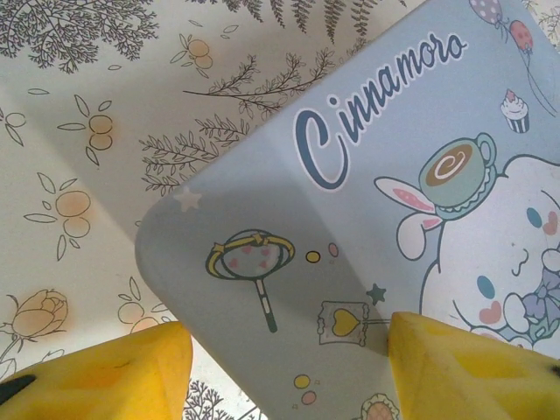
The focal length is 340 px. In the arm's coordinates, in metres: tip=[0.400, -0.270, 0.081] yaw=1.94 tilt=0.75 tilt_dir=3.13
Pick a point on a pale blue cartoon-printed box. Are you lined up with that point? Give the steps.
Pale blue cartoon-printed box: at (350, 219)
Where the gripper would land, going straight down: (289, 335)
Error right in the picture ≈ 0.015 m
Error up in the picture ≈ 0.032 m
Picture right, in the arm's axes = (cos(yaw), sin(yaw)) = (cos(1.94), sin(1.94)) = (-0.361, 0.933)
Picture up, in the arm's axes = (-sin(yaw), cos(yaw)) = (-0.933, -0.361)
Move = error right · picture right + error up · picture up = 0.015 · (-0.361, 0.933) + 0.032 · (-0.933, -0.361) = (-0.035, 0.002) m
New position = tip + move = (0.400, -0.270) + (-0.035, 0.002) = (0.365, -0.268) m
Distance to move = √((-0.035)² + 0.002²) = 0.035 m
Lined up (within 0.02 m)? 0.035 ≥ 0.02, so no
